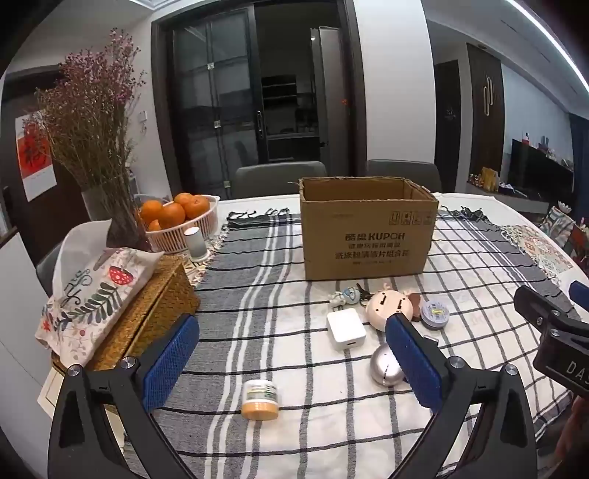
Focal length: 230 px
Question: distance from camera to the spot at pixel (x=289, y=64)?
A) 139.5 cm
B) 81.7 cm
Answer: A

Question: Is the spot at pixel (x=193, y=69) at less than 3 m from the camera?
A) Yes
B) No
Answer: A

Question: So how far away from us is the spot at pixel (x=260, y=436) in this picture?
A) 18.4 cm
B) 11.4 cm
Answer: A

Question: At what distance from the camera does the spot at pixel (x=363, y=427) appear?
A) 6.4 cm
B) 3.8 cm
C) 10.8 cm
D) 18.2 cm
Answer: D

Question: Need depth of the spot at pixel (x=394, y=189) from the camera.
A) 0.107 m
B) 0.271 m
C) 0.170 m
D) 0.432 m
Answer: D

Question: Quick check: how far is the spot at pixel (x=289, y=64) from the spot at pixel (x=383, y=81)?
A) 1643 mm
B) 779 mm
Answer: B

